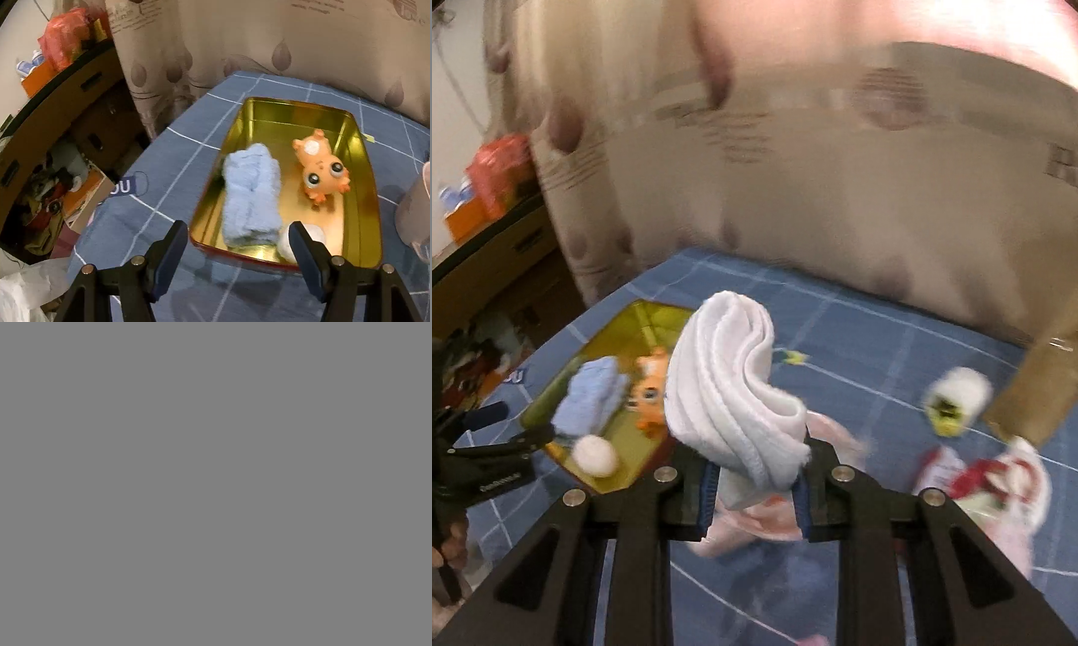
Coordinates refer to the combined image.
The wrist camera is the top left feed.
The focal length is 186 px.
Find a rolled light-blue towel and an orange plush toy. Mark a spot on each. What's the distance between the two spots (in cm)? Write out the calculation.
Rolled light-blue towel: at (251, 197), depth ≈ 18.6 cm
Orange plush toy: at (323, 172), depth ≈ 18.8 cm
Difference in the image plane ≈ 8.4 cm
Depth difference = 18.8 − 18.6 = 0.2 cm
Straight-line distance = √(difference in the image plane² + depth difference²) = √(8.4² + 0.2²) = 8.4 cm
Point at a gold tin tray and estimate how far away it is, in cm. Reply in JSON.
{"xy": [347, 121], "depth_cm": 25.3}
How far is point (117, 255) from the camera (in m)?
0.179
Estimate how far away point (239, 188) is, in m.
0.192
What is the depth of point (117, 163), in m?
0.737
